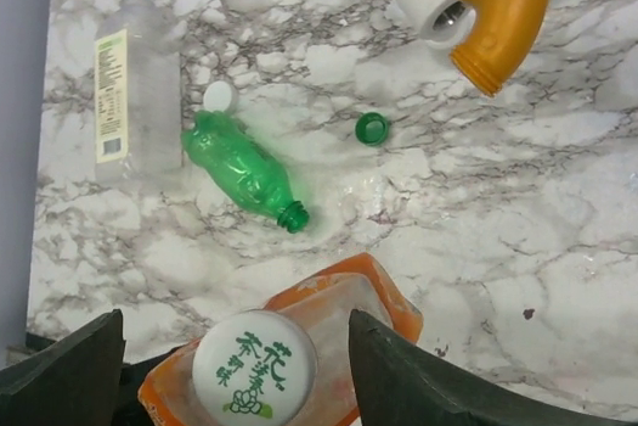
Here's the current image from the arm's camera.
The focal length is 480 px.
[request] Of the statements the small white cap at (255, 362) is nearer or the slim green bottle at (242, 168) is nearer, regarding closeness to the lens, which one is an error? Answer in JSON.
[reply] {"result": "the slim green bottle is nearer"}
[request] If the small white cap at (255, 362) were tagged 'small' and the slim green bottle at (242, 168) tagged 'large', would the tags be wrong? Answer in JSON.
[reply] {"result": "no"}
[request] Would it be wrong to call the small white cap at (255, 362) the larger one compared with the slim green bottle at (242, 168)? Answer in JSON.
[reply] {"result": "yes"}
